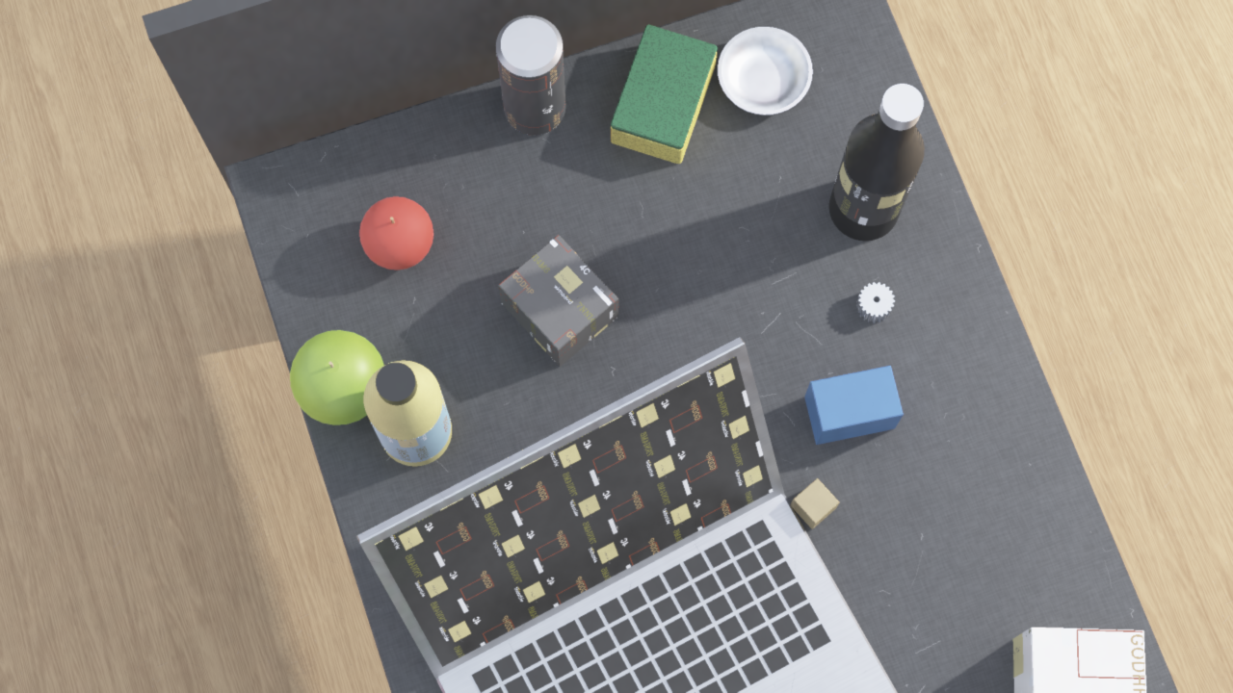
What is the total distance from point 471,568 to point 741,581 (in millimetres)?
229

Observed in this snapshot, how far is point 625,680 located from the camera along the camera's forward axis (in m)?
1.572

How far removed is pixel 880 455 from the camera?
1635 millimetres

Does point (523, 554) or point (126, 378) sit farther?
point (126, 378)

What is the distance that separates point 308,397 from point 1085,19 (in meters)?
1.229

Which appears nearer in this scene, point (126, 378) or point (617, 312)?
point (617, 312)

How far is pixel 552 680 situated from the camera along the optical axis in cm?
157.3

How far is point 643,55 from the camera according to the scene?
168.4 cm

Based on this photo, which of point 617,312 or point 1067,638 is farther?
point 617,312

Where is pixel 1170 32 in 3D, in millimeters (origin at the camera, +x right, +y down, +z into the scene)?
(666, -378, 2400)

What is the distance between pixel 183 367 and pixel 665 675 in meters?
0.920

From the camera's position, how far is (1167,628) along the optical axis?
2.209 metres

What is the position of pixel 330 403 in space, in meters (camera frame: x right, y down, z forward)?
(-0.226, 0.045, 1.582)

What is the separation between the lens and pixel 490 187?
1.695 m

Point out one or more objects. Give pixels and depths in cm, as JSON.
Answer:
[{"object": "bottle", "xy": [407, 413], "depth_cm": 150.5}]

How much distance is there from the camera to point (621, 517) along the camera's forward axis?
5.056 ft

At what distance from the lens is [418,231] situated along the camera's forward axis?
163.3cm

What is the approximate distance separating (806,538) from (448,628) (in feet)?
0.972
